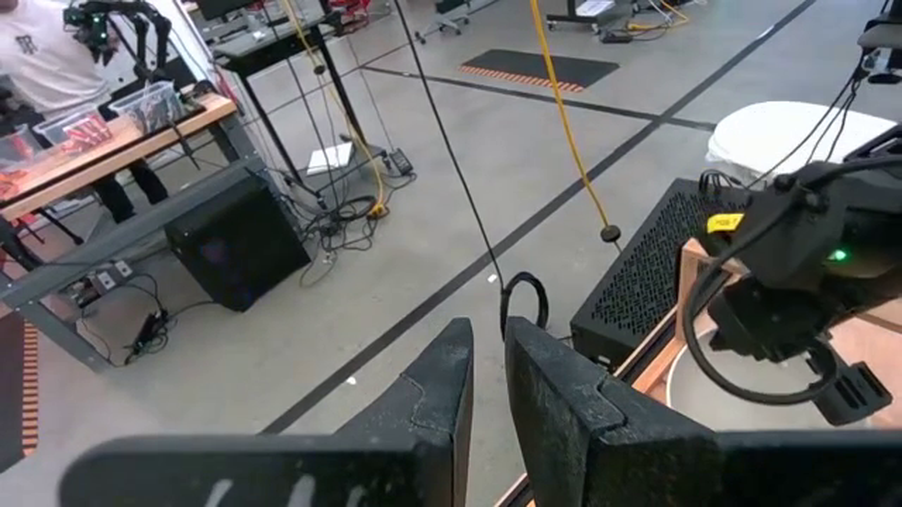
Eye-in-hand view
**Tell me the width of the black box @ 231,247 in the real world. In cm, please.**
Around 50 cm, I'd say.

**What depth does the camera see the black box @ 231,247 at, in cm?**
The depth is 208 cm.

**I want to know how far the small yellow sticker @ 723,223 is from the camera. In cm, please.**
I'd estimate 39 cm.

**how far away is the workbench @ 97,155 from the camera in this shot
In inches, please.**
It's roughly 74 in from the lens.

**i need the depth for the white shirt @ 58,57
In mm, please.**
Around 2063 mm.

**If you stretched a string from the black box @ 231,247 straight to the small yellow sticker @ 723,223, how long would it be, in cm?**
I'd say 210 cm.

